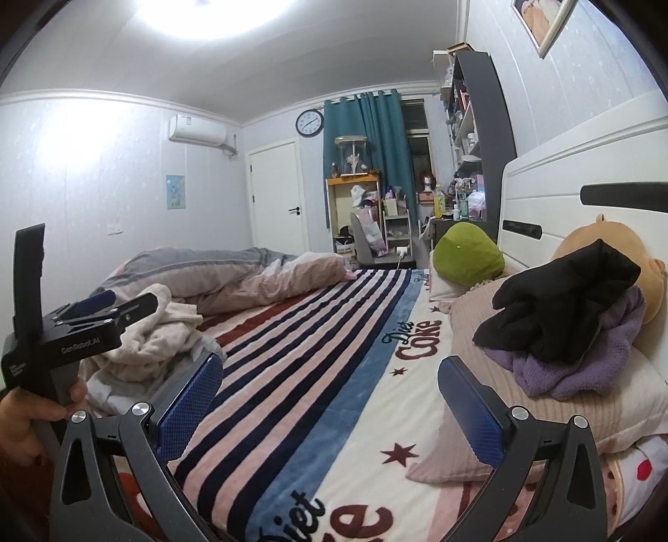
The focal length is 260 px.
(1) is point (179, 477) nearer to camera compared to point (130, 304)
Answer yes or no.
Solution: no
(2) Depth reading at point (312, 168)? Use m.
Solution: 3.31 m
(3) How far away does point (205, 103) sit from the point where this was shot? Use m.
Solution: 2.48 m
